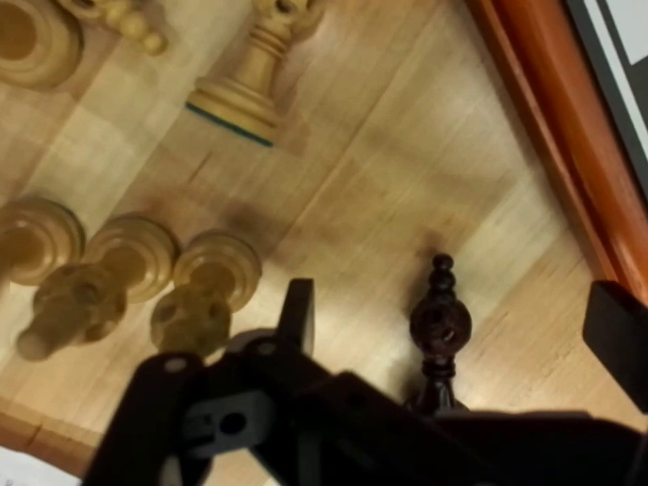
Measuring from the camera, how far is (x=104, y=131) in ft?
0.54

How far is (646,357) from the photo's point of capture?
0.12m

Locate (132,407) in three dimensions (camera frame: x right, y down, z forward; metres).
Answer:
(-0.035, 0.031, 0.095)

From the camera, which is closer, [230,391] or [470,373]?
[230,391]

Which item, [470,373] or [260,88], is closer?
[260,88]

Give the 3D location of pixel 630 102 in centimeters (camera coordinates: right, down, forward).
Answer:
(9.4, -4.3, 14.5)

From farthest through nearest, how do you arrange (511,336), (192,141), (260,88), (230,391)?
(511,336)
(192,141)
(260,88)
(230,391)

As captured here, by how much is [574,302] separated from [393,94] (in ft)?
0.34

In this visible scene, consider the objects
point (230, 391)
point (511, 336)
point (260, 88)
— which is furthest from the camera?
point (511, 336)

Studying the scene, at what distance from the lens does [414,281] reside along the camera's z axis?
0.587 feet

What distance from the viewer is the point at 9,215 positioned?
0.532 ft

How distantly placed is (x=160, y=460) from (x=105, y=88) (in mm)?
121

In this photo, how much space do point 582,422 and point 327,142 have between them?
0.366 feet

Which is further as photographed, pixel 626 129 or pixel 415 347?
pixel 415 347

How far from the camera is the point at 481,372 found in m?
0.19

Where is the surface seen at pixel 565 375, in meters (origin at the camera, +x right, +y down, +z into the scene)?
(0.096, 0.053, 0.190)

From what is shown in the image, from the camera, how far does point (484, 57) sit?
6.24 inches

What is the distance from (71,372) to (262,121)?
0.12 metres

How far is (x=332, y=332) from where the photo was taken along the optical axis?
0.602 feet

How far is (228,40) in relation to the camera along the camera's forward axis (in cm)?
15.7

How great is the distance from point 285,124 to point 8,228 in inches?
3.59

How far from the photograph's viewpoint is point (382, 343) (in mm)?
185

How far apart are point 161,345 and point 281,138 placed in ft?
0.25
